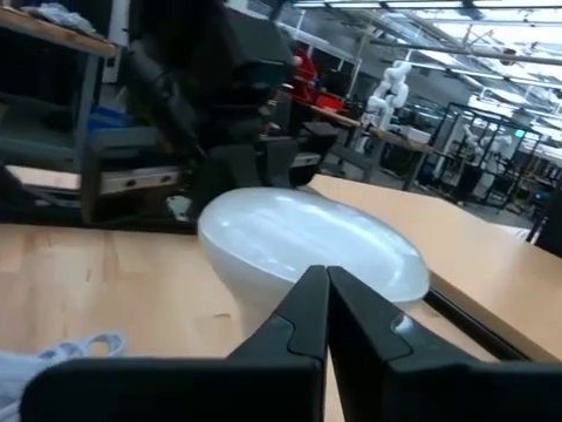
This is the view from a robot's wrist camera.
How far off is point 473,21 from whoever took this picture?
504.7 cm
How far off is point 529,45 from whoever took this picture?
479.7 cm
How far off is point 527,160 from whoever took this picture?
496.1 cm
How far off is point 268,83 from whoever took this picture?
24.5 cm
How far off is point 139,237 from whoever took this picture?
45.9 cm
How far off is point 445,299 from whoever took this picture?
52.8 cm
